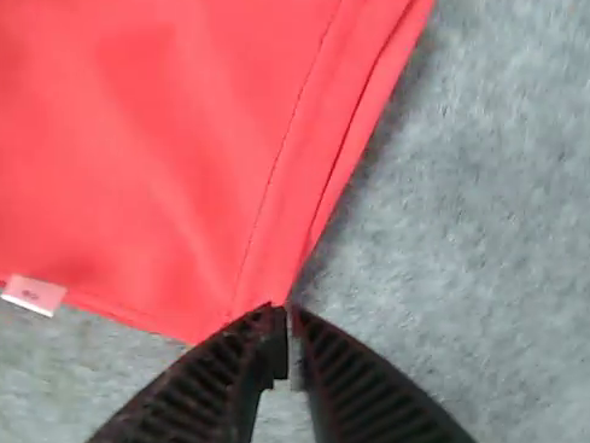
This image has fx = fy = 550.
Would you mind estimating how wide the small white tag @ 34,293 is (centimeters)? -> I'd put it at 1.1 centimeters.
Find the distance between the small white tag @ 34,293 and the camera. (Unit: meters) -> Around 0.197 meters.
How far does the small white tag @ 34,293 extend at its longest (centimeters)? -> I'd put the small white tag @ 34,293 at 2.0 centimeters.
